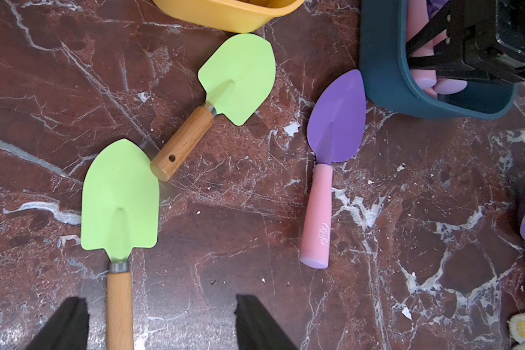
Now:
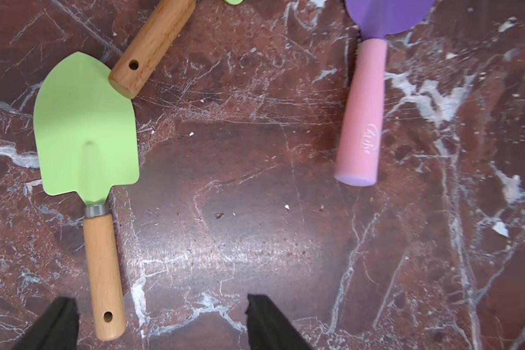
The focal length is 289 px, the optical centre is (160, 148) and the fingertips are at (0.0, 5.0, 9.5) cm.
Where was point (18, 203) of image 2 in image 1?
[51, 254]
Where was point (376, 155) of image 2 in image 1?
[328, 246]
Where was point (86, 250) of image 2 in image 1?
[108, 301]
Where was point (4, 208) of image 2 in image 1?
[37, 256]
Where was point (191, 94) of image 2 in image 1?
[201, 182]
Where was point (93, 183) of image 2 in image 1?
[119, 243]
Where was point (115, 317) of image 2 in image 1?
out of view
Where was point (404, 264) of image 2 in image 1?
[345, 337]
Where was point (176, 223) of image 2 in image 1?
[179, 285]
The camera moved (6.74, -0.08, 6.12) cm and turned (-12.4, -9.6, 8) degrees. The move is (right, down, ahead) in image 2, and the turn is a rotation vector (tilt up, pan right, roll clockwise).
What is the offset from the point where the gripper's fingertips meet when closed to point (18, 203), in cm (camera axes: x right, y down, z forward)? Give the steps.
Same point in image 1: (51, 254)
Lens distortion: small
Corrected for the turn = (51, 254) rotated by (12.4, 9.6, -8) degrees = (118, 194)
Parallax in x = 118 - 18 = 100 px
Pixels from centre = 118 - 160 = -42 px
Depth = (focal length * move right - pixels from centre * move ahead) / parallax = (289 * 6.74 - (-42) * 6.12) / 100 = (1947.86 - (-257.04)) / 100 = 2204.9 / 100 = 22.0 cm
Right of the camera ≈ -10.8 cm
Down from the camera ≈ 4.0 cm
Offset = (right, down, depth) - fingertips = (-10.8, 4.0, 22.0) - (0.0, 5.0, 9.5) = (-10.8, -1.0, 12.5) cm
Would the fingertips close on that exact spot? no
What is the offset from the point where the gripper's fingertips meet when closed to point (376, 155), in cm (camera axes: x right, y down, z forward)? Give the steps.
Same point in image 1: (328, 246)
Lens distortion: small
Corrected for the turn = (328, 246) rotated by (12.4, 9.6, -8) degrees = (400, 159)
Parallax in x = 400 - 376 = 24 px
Pixels from centre = 400 - 160 = 240 px
Depth = (focal length * move right - pixels from centre * move ahead) / parallax = (289 * 6.74 - 240 * 6.12) / 24 = (1947.86 - 1468.8) / 24 = 479.06 / 24 = 20.0 cm
Right of the camera = (x - centre x) * depth / focal length = (376 - 160) * 20.0 / 289 = 14.9 cm
Down from the camera = (y - centre y) * depth / focal length = (155 - 148) * 20.0 / 289 = 0.5 cm
Offset = (right, down, depth) - fingertips = (14.9, 0.5, 20.0) - (0.0, 5.0, 9.5) = (14.9, -4.5, 10.5) cm
Would the fingertips close on that exact spot? no
